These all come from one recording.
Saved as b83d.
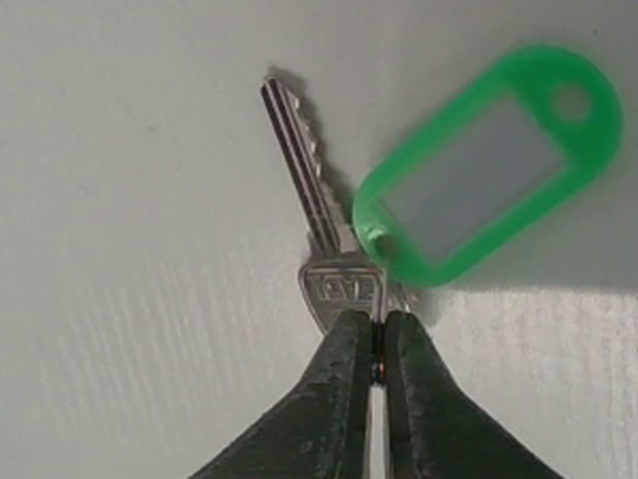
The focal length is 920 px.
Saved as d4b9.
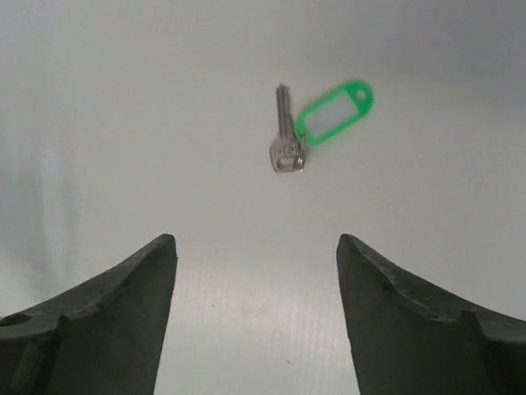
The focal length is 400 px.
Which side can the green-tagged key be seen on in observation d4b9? Right
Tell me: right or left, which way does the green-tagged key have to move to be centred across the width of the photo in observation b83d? Left
